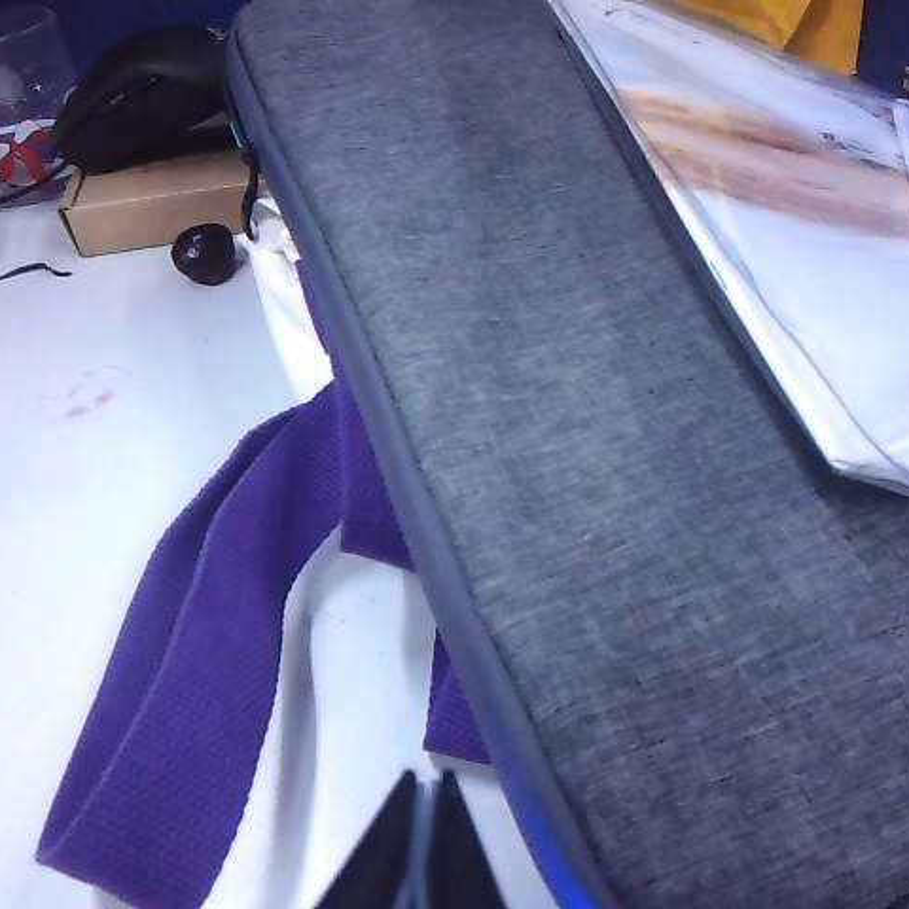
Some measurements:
Which side of the fingers is the black ball on, and how far over? Answer in millimeters. Answer: left by 143
I need to center on the grey fabric case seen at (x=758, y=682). Shift left or right? Answer: right
With 20 mm more along my pointing direction, would I still be short of the grey fabric case? Answer: Yes
